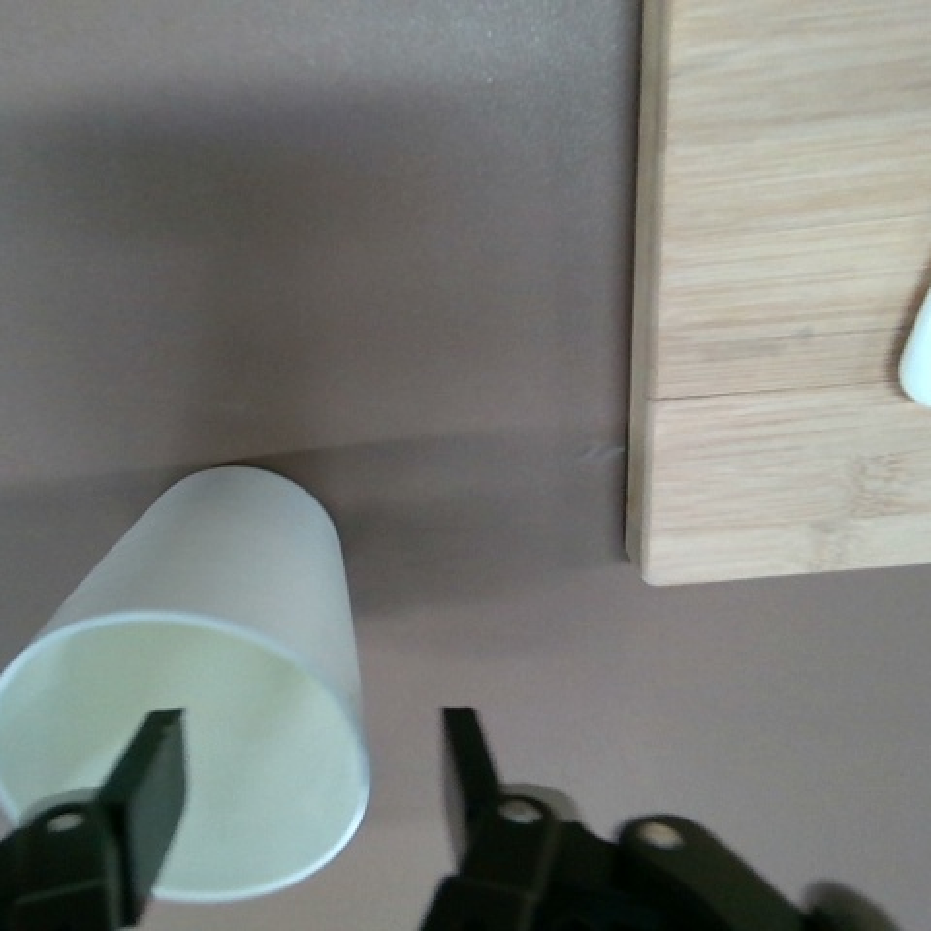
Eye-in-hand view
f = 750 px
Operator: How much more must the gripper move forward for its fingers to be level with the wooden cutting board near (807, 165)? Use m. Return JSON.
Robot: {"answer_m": 0.007}
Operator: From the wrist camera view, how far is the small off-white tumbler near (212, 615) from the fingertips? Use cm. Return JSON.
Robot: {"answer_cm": 5.0}
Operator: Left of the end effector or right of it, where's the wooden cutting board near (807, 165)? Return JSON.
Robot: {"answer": "right"}
